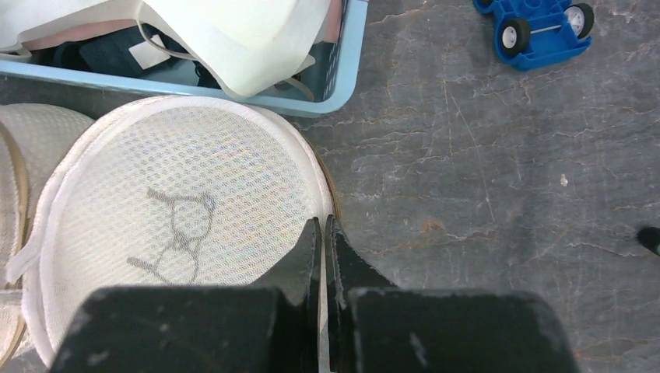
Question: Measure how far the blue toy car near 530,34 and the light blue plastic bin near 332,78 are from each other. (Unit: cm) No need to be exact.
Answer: 15 centimeters

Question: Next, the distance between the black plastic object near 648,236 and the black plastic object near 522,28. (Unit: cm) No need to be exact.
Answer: 22 centimeters

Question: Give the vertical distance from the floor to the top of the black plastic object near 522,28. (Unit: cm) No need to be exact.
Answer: 5 centimeters

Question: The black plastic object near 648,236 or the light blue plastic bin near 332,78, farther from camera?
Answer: the black plastic object

